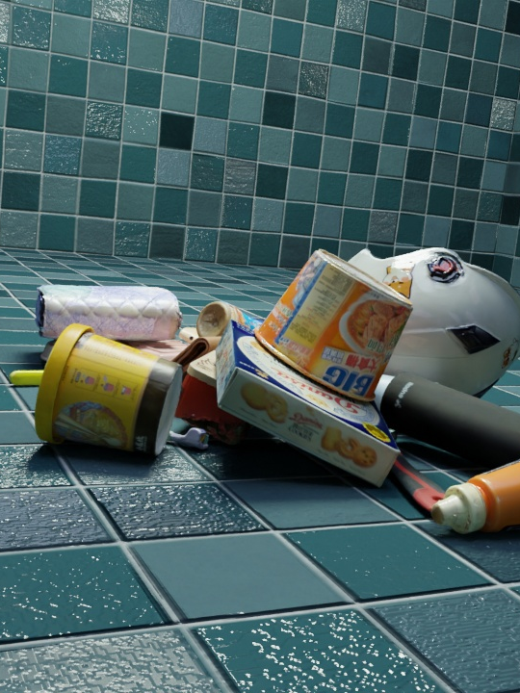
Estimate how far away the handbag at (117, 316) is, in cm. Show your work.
Endpoints: (36, 313), (181, 314)
True size ≈ 20.8 cm
Apparent size = sqrt((181 - 36)^2 + (314 - 313)^2) = 145 px
Focal length ≈ 880 px
Distance = focal length * true size / apparent size = 880 * 20.8 / 145 = 126.2 cm
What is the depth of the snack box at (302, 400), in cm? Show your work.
Endpoints: (216, 354), (394, 462)
True size ≈ 21.2 cm
Apparent size = sqrt((394 - 216)^2 + (462 - 354)^2) = 208 px
Distance = focal length * true size / apparent size = 880 * 21.2 / 208 = 89.7 cm
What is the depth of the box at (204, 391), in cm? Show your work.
Endpoints: (195, 359), (233, 444)
True size ≈ 10.5 cm
Apparent size = sqrt((233 - 195)^2 + (444 - 359)^2) = 93 px
Distance = focal length * true size / apparent size = 880 * 10.5 / 93 = 99.4 cm
